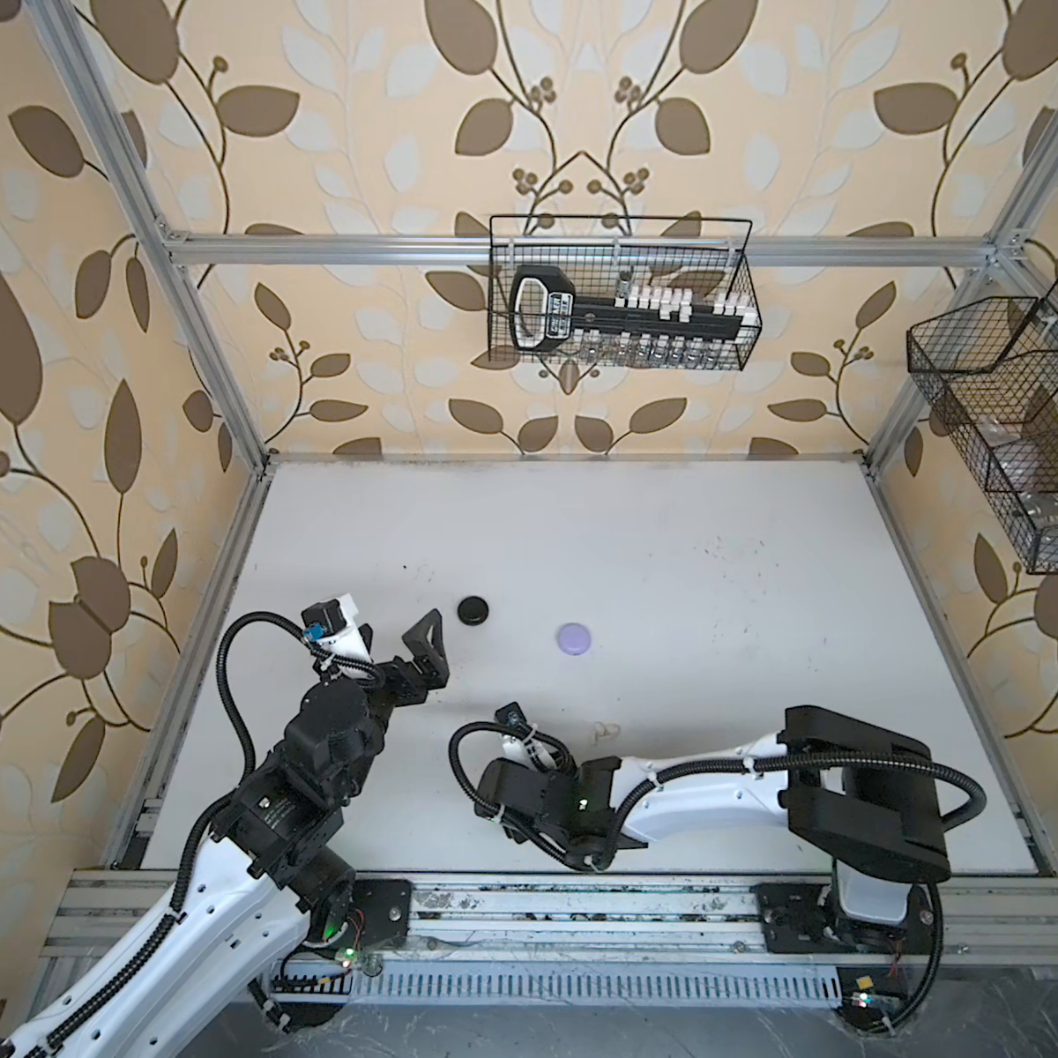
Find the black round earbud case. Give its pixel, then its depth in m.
(473, 610), 1.010 m
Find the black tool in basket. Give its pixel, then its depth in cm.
(546, 314), 85.2 cm
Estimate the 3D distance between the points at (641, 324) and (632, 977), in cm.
77.3
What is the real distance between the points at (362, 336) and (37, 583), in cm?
57.3
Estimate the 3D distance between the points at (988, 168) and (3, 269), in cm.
119.2
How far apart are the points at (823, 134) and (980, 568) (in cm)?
67.3
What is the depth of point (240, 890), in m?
0.51
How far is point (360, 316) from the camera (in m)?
1.04
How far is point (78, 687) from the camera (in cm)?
79.5
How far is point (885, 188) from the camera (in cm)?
85.9
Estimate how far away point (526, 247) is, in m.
0.92
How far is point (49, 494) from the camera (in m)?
0.75
